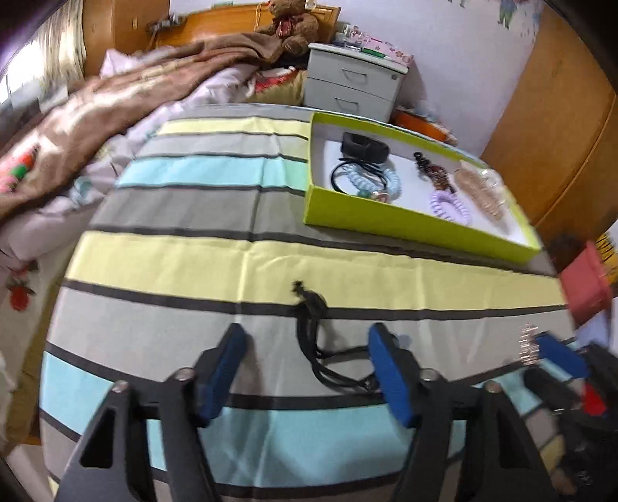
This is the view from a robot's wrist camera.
- point (263, 175) depth estimate (inches): 7.7
- nearest to cam (point (191, 328)|point (413, 83)): point (191, 328)
- point (330, 130) observed depth (inches): 9.5
- nearer to lens (point (501, 290) / point (433, 388)): point (433, 388)
- direct distance point (433, 388)–point (263, 175) (inches): 7.7
- point (114, 346) depth (from camera) (inches): 4.0
